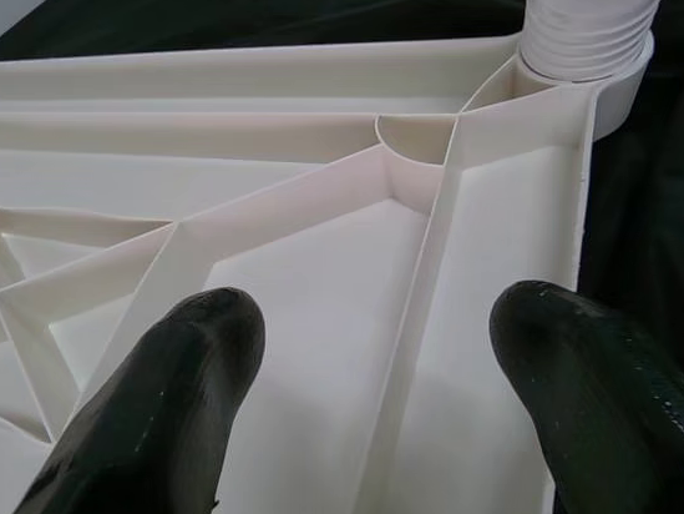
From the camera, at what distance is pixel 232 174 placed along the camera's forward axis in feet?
0.78

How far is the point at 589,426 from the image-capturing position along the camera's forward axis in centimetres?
6.8

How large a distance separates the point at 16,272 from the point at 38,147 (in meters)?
0.09

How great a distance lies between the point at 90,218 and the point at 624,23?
219mm

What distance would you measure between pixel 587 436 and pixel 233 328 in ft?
0.19

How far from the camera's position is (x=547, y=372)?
0.267 feet

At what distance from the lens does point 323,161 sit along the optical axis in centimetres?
22.3

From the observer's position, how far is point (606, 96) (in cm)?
18.2

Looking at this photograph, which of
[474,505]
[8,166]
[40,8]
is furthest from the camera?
[40,8]

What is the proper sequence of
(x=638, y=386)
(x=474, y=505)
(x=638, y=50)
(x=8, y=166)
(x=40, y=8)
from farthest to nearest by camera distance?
1. (x=40, y=8)
2. (x=8, y=166)
3. (x=638, y=50)
4. (x=474, y=505)
5. (x=638, y=386)

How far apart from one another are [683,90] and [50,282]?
0.895ft

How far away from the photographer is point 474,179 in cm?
19.5

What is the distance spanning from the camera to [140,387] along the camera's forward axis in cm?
6.2

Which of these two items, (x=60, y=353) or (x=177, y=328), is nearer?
(x=177, y=328)

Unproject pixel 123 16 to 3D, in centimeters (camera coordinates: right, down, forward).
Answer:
(-16.4, -18.1, 38.3)

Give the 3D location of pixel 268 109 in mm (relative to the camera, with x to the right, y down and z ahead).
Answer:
(-36, -73, 252)

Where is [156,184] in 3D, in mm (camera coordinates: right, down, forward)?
(-91, -36, 249)

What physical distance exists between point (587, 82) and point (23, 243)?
0.856ft

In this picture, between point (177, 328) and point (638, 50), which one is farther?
point (638, 50)

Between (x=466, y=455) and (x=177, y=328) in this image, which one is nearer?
(x=177, y=328)

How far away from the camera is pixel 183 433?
0.201ft

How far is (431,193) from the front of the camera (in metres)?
0.19

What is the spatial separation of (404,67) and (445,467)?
0.532ft
